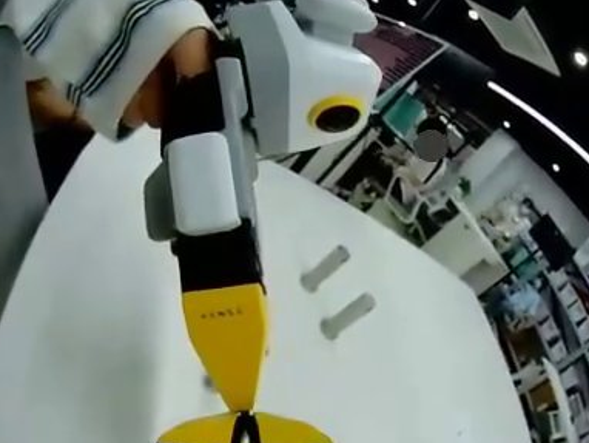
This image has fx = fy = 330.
> Would the spot at (370,434) be farther from the viewpoint than the spot at (99,59)?
A: No
B: Yes
B: Yes
> Would the spot at (323,110) be farther from the viewpoint than the spot at (84,320)?
A: Yes
B: No
B: No
> Would the spot at (219,93) be farther from the viewpoint than the spot at (76,221)?
A: No
B: Yes
A: No
> Range to the spot at (124,98)?
A: 127 millimetres
B: 59 millimetres
C: 273 millimetres
D: 27 millimetres
A: 127 millimetres
